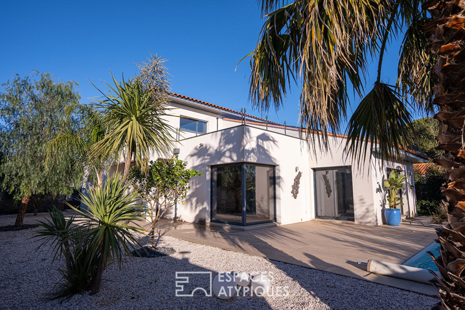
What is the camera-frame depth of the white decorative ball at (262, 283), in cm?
381.2
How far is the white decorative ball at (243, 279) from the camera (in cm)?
393.9
